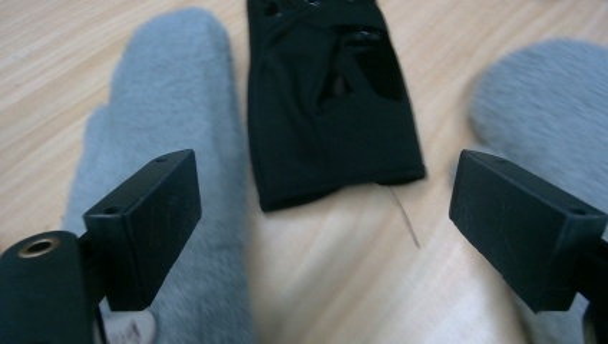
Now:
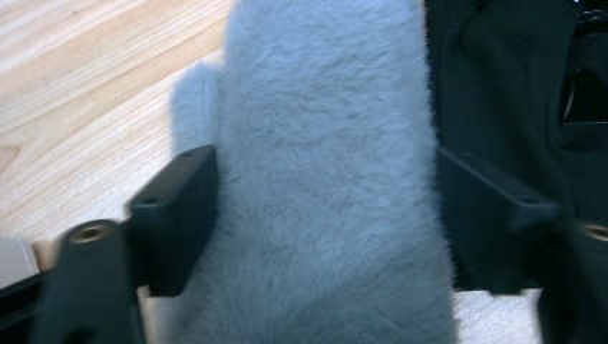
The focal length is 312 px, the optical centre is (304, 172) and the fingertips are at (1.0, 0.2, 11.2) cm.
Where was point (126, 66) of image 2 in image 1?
[54, 114]
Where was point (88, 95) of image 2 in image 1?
[25, 137]
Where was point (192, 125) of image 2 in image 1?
[91, 145]
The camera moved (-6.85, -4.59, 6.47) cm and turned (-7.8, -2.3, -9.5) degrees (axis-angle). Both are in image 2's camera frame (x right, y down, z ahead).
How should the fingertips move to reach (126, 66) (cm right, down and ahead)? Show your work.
In image 1: (54, 114)
Lens distortion: small
Without the rotation = (54, 114) rotated by (7.8, 2.3, 9.5) degrees = (80, 31)
Shift in x = 80 - 126 = -46 px
Pixels from centre = 80 - 304 = -224 px
Depth = (focal length * move right - pixels from centre * move ahead) / shift = (312 * (-6.85) - (-224) * 6.47) / (-46) = (-2137.2 - (-1449.28)) / (-46) = -687.92 / (-46) = 15.0 cm
Right of the camera = (x - centre x) * depth / focal length = (126 - 304) * 15.0 / 312 = -8.6 cm
Down from the camera = (y - centre y) * depth / focal length = (66 - 172) * 15.0 / 312 = -5.1 cm
Offset = (right, down, depth) - fingertips = (-8.6, -5.1, 15.0) - (1.0, 0.2, 11.2) = (-9.6, -5.3, 3.8) cm
Between the fingers? no
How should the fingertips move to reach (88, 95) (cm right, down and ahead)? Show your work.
In image 1: (25, 137)
Lens distortion: small
Without the rotation = (25, 137) rotated by (7.8, 2.3, 9.5) degrees = (51, 50)
Shift in y = 50 - 95 = -45 px
Pixels from centre = 50 - 172 = -122 px
Depth = (focal length * move down - pixels from centre * move ahead) / shift = (312 * (-4.59) - (-122) * 6.47) / (-45) = (-1432.08 - (-789.34)) / (-45) = -642.74 / (-45) = 14.3 cm
Right of the camera = (x - centre x) * depth / focal length = (88 - 304) * 14.3 / 312 = -9.9 cm
Down from the camera = (y - centre y) * depth / focal length = (95 - 172) * 14.3 / 312 = -3.5 cm
Offset = (right, down, depth) - fingertips = (-9.9, -3.5, 14.3) - (1.0, 0.2, 11.2) = (-10.9, -3.7, 3.1) cm
Between the fingers? no
